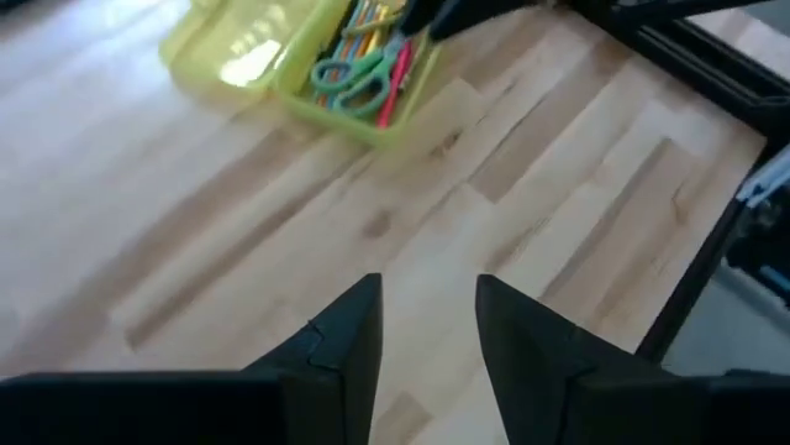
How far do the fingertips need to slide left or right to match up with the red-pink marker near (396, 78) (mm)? 13 millimeters to the left
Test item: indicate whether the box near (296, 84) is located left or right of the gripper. left
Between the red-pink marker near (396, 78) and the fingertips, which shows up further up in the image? the red-pink marker near (396, 78)
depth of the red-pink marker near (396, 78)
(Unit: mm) 436 millimeters
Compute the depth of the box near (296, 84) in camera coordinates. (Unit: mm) 430 millimeters
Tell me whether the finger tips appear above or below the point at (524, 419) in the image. above
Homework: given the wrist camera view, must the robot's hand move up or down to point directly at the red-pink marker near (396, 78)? up
